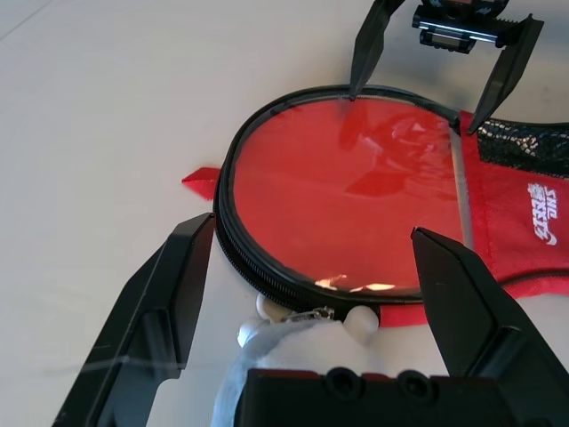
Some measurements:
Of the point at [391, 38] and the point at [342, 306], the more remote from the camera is the point at [391, 38].
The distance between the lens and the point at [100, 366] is 0.06 m.
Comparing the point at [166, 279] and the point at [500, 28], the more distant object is the point at [500, 28].
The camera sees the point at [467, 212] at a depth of 0.22 m.
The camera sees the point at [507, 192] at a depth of 0.22 m.
